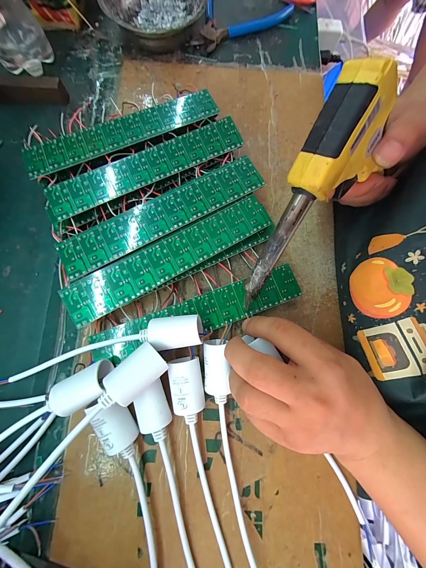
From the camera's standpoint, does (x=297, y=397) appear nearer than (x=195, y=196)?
Yes

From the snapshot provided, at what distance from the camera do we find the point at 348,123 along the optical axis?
0.478 ft

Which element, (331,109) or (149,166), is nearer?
(331,109)

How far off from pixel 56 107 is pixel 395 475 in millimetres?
490

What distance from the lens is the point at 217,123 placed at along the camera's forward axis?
0.809 ft

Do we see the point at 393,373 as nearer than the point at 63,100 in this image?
Yes

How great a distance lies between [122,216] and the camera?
219 mm

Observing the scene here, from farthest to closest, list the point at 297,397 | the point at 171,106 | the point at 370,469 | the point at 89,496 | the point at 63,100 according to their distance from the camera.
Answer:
1. the point at 63,100
2. the point at 171,106
3. the point at 89,496
4. the point at 370,469
5. the point at 297,397

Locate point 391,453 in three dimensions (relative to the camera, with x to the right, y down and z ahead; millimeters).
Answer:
(128, 121, 167)

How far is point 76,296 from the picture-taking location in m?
0.206

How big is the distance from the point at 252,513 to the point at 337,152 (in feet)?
0.957

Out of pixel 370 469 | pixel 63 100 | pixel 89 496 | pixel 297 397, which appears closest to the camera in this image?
pixel 297 397

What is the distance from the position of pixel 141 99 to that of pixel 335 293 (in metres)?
0.325

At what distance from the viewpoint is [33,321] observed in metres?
0.233

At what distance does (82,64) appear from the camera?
298 millimetres

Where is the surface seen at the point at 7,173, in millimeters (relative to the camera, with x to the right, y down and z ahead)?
(-235, -126, 267)

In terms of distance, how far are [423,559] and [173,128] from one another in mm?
411

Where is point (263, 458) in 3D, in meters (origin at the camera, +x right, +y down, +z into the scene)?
(0.046, 0.158, 0.211)

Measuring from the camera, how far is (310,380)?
153 mm

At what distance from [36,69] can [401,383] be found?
20.54 inches

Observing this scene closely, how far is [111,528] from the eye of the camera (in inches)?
7.69

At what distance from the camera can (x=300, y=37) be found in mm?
325

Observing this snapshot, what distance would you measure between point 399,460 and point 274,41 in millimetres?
491
